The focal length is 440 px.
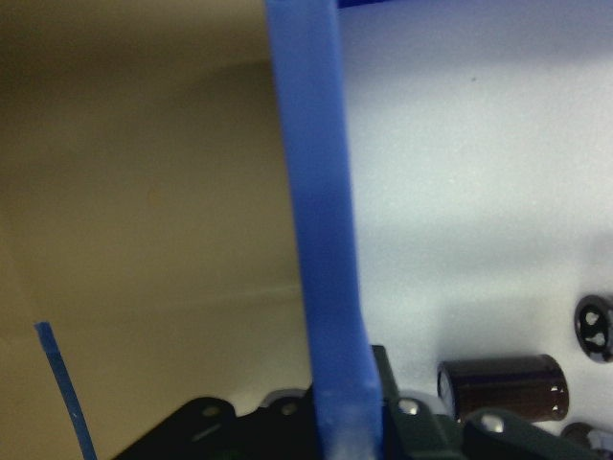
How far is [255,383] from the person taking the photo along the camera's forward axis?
9.87 inches

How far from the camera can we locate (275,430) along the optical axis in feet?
0.356

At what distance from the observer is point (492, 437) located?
0.326 ft

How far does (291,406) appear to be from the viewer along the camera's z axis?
0.380ft

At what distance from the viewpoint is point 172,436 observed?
102 mm
